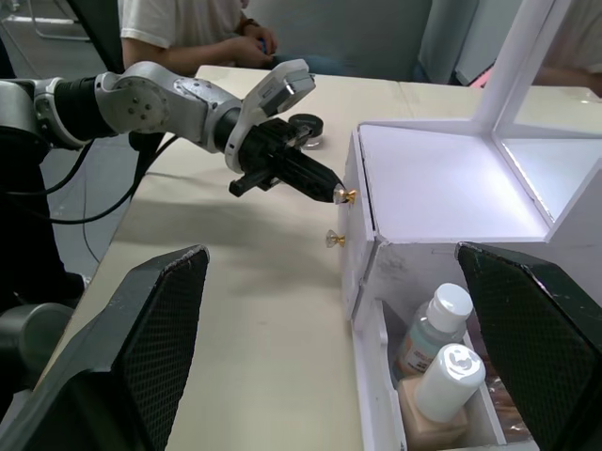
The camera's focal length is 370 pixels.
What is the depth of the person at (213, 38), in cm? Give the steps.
Real size ≈ 40.6 cm
Edges: (120, 38), (275, 38)
Size in pixels = 275 - 120 = 155 px
Distance from the camera = focal length × real size / size in pixels = 370 × 40.6 / 155 = 96.9 cm
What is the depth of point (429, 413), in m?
0.200
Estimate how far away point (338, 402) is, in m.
0.267
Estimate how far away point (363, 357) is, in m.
0.289
